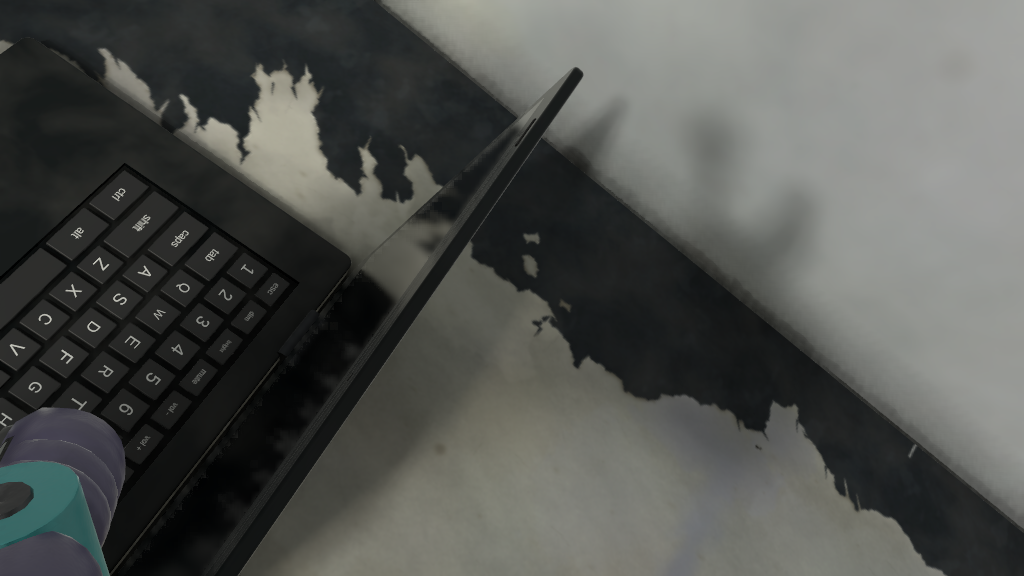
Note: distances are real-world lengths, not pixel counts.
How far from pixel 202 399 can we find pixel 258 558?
0.084 metres

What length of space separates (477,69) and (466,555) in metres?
0.348

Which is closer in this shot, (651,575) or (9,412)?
(9,412)

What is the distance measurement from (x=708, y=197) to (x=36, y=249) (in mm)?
414

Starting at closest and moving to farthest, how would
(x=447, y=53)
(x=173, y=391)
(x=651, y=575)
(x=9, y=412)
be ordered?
1. (x=9, y=412)
2. (x=173, y=391)
3. (x=651, y=575)
4. (x=447, y=53)

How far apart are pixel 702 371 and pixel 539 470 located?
0.474ft

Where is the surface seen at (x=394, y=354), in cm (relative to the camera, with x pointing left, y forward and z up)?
(6.8, 54.4, -3.8)

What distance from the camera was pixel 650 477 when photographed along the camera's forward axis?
0.573m

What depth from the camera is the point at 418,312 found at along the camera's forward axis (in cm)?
29.4

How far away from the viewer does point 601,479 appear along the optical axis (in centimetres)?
55.9

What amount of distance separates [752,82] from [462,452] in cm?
28.0

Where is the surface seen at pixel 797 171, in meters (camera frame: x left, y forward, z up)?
(-0.180, 0.596, 0.073)

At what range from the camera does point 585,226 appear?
64.2cm

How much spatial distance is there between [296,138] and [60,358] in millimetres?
198

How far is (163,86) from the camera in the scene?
0.564m

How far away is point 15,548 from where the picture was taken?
0.305 feet

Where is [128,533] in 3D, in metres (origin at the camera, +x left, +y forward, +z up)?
(0.176, 0.435, -0.113)

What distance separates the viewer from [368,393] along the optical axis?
1.727ft

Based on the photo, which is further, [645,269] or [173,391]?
[645,269]

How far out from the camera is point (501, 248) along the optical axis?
23.89 inches

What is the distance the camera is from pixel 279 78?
600 mm

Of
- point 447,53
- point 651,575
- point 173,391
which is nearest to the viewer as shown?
point 173,391
